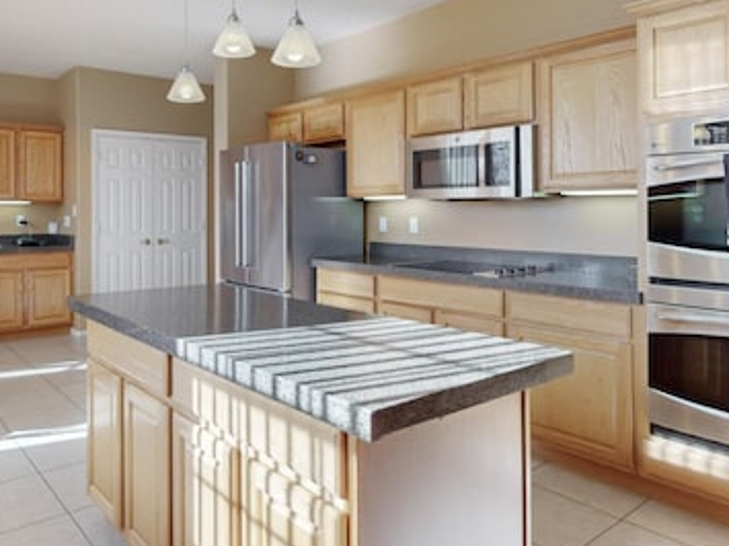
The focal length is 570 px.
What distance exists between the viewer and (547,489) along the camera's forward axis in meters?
2.92

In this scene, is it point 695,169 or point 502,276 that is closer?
point 695,169

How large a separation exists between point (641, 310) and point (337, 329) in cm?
165

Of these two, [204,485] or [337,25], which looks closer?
[204,485]

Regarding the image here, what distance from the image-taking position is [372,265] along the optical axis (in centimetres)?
374

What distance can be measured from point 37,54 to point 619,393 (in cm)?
515

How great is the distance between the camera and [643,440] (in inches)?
111

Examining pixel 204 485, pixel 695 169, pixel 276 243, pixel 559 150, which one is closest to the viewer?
pixel 204 485

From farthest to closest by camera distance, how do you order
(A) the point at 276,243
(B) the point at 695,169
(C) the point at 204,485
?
(A) the point at 276,243
(B) the point at 695,169
(C) the point at 204,485

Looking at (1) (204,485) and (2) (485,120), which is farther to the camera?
(2) (485,120)

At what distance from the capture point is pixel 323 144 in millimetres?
4542

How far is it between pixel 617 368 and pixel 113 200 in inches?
184

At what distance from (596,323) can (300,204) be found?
203 centimetres

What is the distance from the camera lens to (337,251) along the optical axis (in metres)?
4.37

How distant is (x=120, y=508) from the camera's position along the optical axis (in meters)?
2.00

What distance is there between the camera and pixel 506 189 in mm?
3371

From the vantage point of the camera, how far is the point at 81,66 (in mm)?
5109

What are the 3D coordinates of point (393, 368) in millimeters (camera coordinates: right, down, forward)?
(51, 205, 1331)

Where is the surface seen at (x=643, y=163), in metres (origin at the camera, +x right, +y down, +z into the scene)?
(1.20, -0.50, 2.73)

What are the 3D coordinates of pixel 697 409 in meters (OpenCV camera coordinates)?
(1.30, 0.53, 2.67)

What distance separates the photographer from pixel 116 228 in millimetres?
5558

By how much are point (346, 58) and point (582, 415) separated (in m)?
3.17

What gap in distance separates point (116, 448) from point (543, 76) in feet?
9.02
